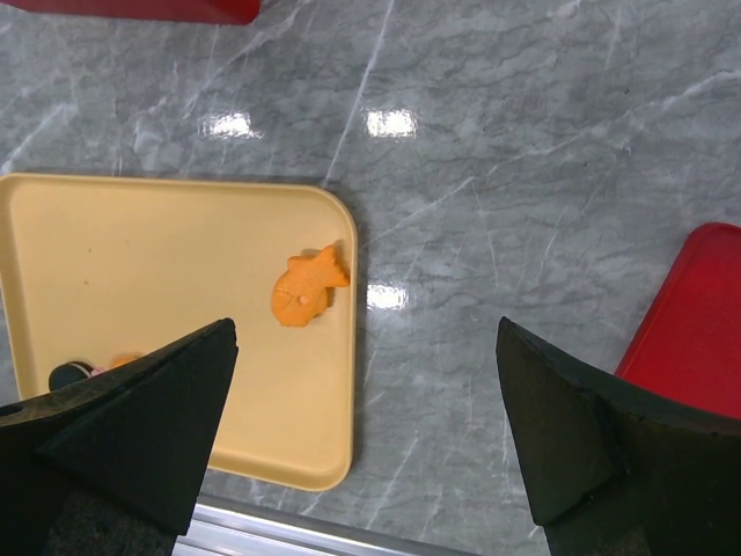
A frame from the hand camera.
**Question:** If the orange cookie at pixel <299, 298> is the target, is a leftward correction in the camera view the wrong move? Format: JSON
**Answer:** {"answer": "no"}

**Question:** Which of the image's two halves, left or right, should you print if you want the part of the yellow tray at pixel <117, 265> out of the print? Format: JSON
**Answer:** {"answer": "right"}

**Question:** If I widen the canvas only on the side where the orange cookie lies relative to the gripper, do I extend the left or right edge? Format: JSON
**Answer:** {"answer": "left"}

